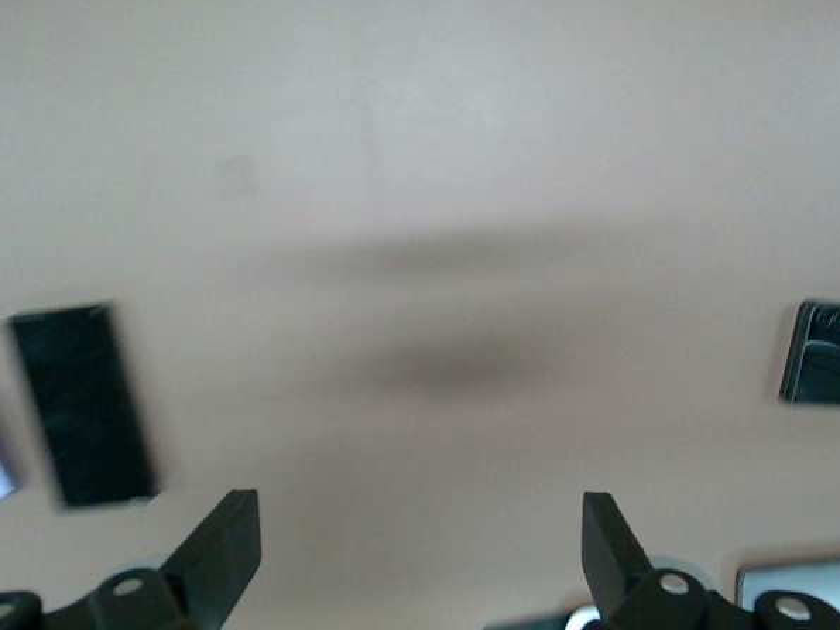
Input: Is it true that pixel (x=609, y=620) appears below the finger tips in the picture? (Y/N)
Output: Y.
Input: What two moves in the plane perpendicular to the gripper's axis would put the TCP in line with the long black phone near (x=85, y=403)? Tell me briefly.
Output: Go 26.7 cm to the left and 3.8 cm down.
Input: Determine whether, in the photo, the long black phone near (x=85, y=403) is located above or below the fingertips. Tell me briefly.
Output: In the photo, the long black phone near (x=85, y=403) is above the fingertips.
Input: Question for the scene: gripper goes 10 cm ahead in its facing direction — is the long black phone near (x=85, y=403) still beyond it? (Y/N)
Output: Y.
